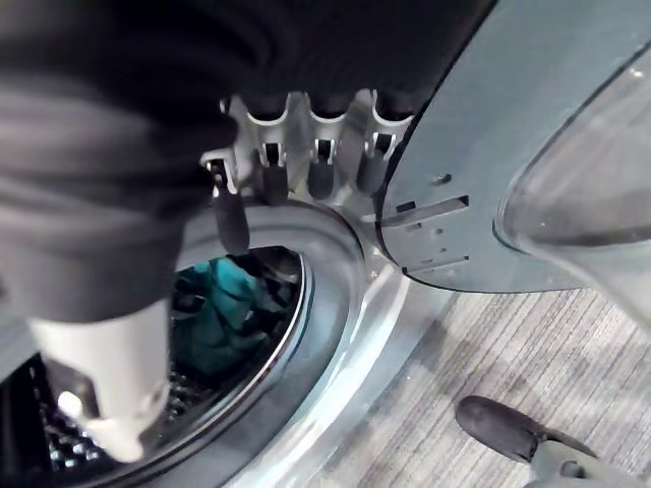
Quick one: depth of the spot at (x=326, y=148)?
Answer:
139 millimetres.
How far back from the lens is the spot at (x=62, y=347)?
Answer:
68 millimetres.
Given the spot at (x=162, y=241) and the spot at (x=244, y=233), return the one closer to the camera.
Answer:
The spot at (x=162, y=241).
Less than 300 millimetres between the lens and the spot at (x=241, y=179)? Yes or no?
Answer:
Yes.
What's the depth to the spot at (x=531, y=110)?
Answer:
139 millimetres.
